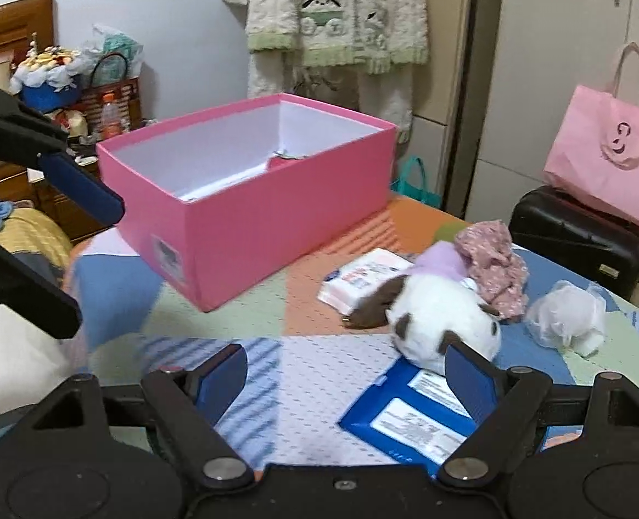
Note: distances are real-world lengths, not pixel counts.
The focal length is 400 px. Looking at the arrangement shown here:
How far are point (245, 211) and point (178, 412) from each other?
266 mm

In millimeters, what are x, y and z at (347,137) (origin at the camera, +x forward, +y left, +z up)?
(506, -34, 156)

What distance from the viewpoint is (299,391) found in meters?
0.28

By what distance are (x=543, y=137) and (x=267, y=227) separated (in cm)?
90.8

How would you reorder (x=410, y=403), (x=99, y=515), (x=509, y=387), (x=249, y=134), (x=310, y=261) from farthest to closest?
1. (x=249, y=134)
2. (x=310, y=261)
3. (x=410, y=403)
4. (x=509, y=387)
5. (x=99, y=515)

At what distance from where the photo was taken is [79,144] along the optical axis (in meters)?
1.05

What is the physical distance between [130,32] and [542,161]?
140.3 centimetres

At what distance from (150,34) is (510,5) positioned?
1191 millimetres

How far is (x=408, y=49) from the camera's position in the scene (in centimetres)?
105.8

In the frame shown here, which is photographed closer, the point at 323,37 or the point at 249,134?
the point at 249,134

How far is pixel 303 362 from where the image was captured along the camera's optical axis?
305 millimetres

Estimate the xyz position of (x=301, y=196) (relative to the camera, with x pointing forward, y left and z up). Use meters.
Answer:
(0.374, 0.017, 0.058)

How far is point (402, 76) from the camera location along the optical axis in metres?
1.21

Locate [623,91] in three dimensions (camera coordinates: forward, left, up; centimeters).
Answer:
(72.0, -72.4, 40.8)

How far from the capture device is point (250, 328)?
0.33 meters

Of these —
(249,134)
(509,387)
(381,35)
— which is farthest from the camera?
(381,35)

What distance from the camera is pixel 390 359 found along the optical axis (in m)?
0.31

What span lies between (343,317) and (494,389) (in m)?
0.25

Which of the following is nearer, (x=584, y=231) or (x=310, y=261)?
(x=310, y=261)

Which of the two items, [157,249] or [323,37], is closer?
[157,249]

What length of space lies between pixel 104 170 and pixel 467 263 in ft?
1.24

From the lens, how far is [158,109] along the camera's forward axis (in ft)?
4.65

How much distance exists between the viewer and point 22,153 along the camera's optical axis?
158 millimetres
